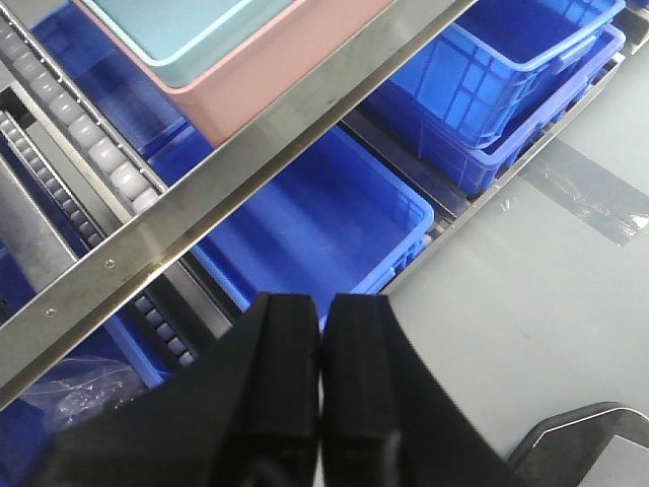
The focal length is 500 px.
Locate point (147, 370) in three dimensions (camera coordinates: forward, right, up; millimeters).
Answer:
(738, -243, -219)

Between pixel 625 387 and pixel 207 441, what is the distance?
1.298 meters

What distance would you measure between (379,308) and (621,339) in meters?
1.256

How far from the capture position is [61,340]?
0.407m

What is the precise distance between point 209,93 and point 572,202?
3.843 ft

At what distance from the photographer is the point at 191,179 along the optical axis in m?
0.413

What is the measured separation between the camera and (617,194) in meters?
1.279

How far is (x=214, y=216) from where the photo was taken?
466mm

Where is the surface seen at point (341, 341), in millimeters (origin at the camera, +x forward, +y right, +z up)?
(97, 5, -23)

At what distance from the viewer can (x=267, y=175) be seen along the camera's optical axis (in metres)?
0.495

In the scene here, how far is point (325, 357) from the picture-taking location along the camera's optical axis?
98 millimetres

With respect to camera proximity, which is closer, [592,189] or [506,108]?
[506,108]

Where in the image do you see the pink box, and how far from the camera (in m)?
(275, 61), 0.395 m

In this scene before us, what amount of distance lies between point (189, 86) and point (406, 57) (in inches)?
10.39

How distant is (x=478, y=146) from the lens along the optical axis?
824 mm

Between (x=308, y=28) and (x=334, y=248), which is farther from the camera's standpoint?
(x=334, y=248)

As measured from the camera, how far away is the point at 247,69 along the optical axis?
37.8cm

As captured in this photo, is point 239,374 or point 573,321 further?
point 573,321
